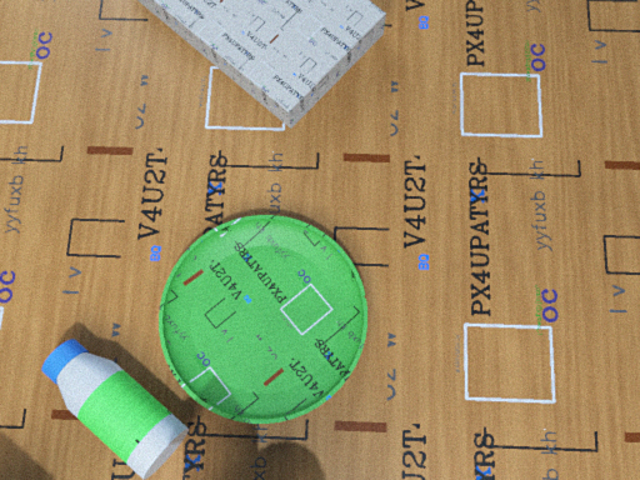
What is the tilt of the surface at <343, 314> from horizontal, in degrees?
18°

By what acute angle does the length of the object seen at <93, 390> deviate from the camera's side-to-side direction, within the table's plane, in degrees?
40°

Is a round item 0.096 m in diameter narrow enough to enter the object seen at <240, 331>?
yes

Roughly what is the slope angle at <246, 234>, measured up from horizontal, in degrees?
27°

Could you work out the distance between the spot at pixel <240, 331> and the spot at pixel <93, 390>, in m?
0.108 m

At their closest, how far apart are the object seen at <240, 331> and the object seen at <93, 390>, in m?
0.017 m

